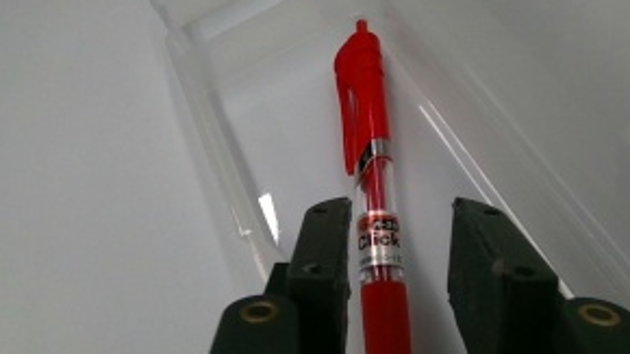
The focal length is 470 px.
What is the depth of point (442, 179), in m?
0.140
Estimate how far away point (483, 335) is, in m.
0.081
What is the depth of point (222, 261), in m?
0.144
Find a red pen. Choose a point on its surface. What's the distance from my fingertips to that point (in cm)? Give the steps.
Where the fingertips would meet: at (390, 229), depth ≈ 11.2 cm
Red pen: at (359, 59), depth ≈ 15.3 cm
Ahead = object depth − fingertip depth = 15.3 − 11.2 = 4.1 cm
Right of the fingertips ≈ -0.7 cm
Down from the fingertips ≈ -5.2 cm
Distance = √(ahead² + right² + down²) = √(4.1² + (-0.7)² + (-5.2)²) = 6.7 cm
